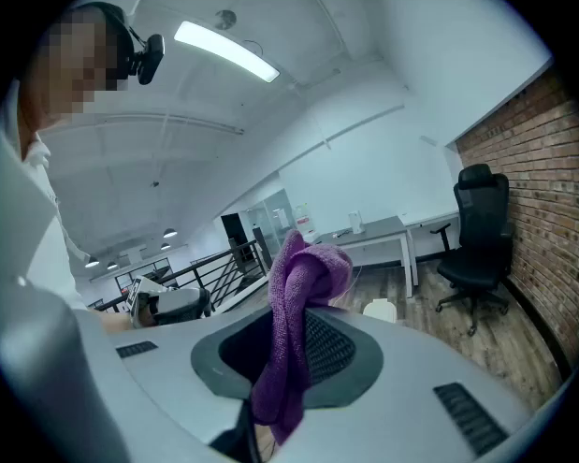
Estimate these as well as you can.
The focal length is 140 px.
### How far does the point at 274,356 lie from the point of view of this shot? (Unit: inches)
3 inches

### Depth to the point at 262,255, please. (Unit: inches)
135 inches

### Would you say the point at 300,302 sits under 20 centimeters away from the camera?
Yep

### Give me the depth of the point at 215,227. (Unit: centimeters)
462 centimeters

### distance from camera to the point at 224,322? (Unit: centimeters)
7 centimeters

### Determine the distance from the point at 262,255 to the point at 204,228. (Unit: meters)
2.81 meters

